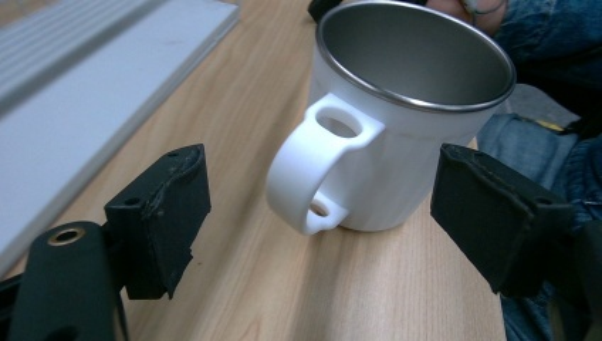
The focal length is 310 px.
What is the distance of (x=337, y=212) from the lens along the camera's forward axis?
164mm

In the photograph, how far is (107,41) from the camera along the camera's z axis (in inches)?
10.20

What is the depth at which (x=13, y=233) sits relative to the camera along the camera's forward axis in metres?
0.152

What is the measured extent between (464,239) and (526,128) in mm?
372

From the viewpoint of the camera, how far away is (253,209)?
0.631ft

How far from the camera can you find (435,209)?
0.327ft

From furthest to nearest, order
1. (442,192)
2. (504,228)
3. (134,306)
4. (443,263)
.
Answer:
(443,263) → (134,306) → (442,192) → (504,228)

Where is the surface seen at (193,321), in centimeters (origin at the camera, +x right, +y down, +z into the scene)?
(-5.2, 7.4, 14.9)

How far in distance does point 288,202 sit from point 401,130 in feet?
0.176

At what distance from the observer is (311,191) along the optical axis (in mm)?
117

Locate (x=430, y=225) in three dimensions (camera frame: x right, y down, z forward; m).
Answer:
(0.085, 0.035, 0.200)

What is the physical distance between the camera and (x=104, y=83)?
226mm

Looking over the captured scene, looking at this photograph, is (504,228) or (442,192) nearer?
(504,228)

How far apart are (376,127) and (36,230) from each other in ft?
0.591

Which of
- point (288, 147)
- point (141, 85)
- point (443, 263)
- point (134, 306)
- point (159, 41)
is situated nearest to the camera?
point (288, 147)

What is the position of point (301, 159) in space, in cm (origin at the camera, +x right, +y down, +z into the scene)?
(0.0, -0.4, 11.7)

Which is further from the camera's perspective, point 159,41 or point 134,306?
point 159,41

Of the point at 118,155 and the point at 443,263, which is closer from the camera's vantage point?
the point at 443,263

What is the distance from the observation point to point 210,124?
23.4cm

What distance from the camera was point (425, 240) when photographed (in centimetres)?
19.2

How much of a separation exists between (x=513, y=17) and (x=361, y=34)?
24.7 centimetres

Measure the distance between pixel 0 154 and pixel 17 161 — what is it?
1.2 cm

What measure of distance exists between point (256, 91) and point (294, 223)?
0.168 metres
